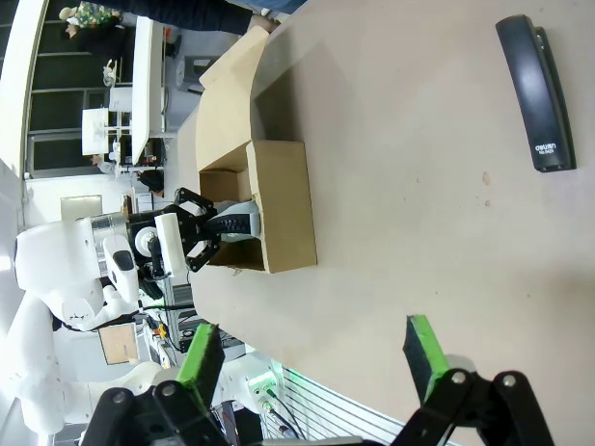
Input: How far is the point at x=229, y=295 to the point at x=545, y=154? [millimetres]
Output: Somewhere around 731 mm.
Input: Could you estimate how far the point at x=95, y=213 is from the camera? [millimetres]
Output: About 5157 mm from the camera.
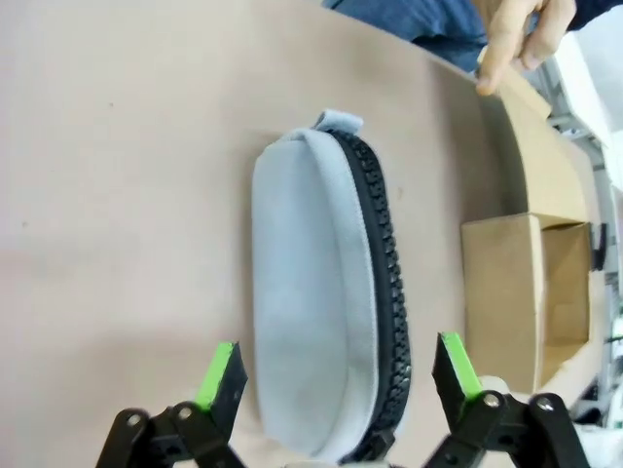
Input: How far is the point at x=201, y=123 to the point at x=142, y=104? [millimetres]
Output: Somewhere around 45 mm.
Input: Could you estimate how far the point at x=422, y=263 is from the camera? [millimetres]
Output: About 330 mm from the camera.
